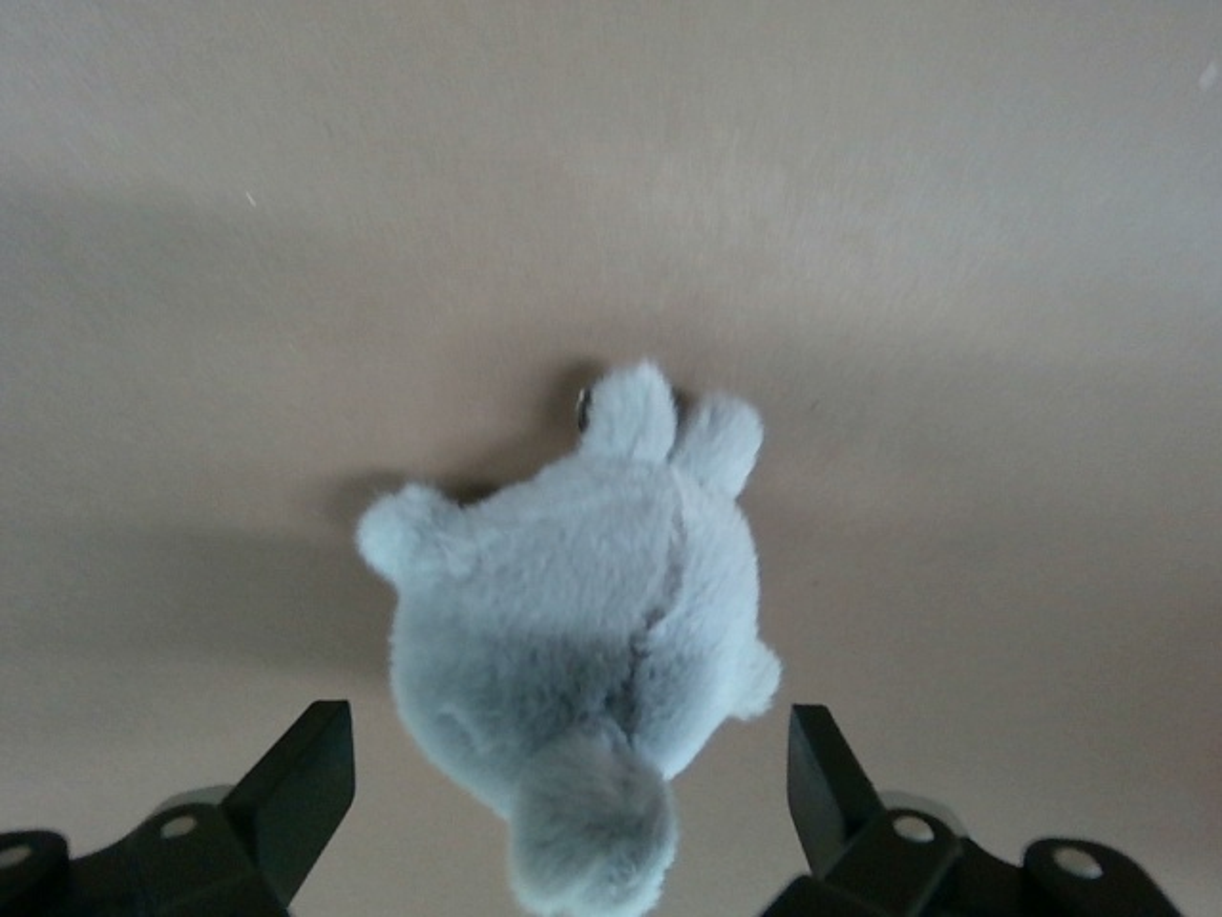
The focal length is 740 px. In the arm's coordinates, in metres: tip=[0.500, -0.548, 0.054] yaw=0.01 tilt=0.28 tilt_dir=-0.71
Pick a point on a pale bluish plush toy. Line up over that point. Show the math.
Pale bluish plush toy: pixel (575, 640)
Going straight down, the gripper lands at: (570, 746)
Error right in the picture ≈ 0.003 m
Error up in the picture ≈ 0.024 m
Picture right, in the arm's axes = (cos(yaw), sin(yaw)) = (cos(0.01), sin(0.01)) = (1.000, 0.010)
Picture up, in the arm's axes = (-sin(yaw), cos(yaw)) = (-0.010, 1.000)
Move = error right · picture right + error up · picture up = 0.003 · (1.000, 0.010) + 0.024 · (-0.010, 1.000) = (0.003, 0.024) m
Goal = tip + move = (0.500, -0.548) + (0.003, 0.024) = (0.503, -0.524) m
Length of the move = √(0.003² + 0.024²) = 0.024 m
Lined up to begin with (within 0.02 m)? 0.024 ≥ 0.02, so no
